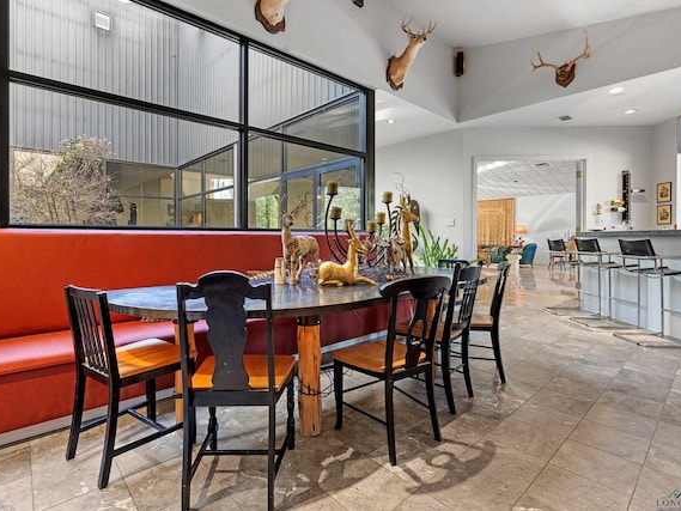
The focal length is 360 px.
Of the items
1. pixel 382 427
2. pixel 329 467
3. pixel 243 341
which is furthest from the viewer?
pixel 382 427

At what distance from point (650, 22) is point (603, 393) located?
4439mm

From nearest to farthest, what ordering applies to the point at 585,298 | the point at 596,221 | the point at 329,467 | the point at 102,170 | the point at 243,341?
the point at 243,341
the point at 329,467
the point at 102,170
the point at 585,298
the point at 596,221

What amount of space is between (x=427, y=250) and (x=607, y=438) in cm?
381

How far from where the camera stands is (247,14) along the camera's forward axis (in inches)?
123

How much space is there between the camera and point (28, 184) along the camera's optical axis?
2.33 m

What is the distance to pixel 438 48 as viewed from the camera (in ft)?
17.5

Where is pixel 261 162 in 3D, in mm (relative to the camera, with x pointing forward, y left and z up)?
(3659, 814, 953)

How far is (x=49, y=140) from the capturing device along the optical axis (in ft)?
8.09

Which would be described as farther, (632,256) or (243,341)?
(632,256)

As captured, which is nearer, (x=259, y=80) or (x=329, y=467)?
(x=329, y=467)

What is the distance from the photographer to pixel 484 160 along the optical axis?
6341 millimetres

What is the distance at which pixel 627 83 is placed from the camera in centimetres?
448

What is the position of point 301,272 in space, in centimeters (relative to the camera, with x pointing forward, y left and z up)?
(227, 25, -11)

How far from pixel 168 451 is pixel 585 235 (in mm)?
5372

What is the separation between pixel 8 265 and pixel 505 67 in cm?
612

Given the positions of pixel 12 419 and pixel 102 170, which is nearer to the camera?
pixel 12 419

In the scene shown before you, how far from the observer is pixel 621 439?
183 cm

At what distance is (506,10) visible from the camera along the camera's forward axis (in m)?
4.50

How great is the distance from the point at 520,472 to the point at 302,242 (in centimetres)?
158

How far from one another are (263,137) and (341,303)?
2.58 meters

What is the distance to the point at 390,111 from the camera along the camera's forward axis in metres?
5.32

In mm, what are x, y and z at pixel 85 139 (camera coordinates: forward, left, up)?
(2656, 1927, 875)
